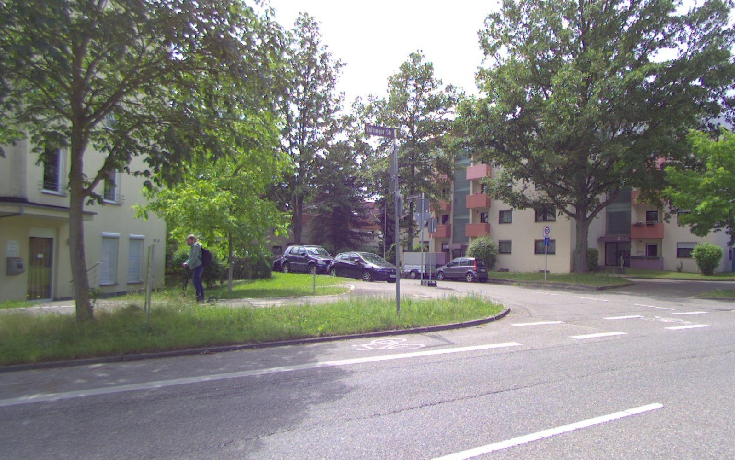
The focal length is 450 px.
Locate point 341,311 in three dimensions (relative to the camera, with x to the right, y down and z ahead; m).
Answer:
(-0.54, 1.65, 9.47)

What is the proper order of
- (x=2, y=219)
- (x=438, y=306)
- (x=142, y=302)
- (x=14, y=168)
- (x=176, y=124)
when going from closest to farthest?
(x=142, y=302)
(x=176, y=124)
(x=438, y=306)
(x=14, y=168)
(x=2, y=219)

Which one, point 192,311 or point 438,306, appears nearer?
point 192,311

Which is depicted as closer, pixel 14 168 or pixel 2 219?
pixel 14 168

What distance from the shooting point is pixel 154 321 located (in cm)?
782

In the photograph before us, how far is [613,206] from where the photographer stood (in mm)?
39760

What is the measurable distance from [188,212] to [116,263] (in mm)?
8716

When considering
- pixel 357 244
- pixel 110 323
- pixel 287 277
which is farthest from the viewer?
pixel 357 244

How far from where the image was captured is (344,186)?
46.3 meters

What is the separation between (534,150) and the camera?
32129 millimetres

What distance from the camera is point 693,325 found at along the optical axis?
9783 mm

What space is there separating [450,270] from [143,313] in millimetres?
22882

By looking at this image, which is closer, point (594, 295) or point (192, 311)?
point (192, 311)

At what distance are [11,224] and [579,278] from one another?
24.1m

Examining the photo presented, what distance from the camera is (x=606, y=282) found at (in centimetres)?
2278

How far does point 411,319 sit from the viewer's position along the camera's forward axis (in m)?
9.38

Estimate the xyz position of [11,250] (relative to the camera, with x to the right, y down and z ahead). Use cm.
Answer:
(-1150, 66, 1521)

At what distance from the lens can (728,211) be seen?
1786 cm

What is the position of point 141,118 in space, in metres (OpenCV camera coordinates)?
(-4.03, -1.91, 8.38)

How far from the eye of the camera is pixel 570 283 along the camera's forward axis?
22.4 m

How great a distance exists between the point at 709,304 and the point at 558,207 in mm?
16850

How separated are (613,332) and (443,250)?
1469 inches

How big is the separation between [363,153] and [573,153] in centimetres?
1928
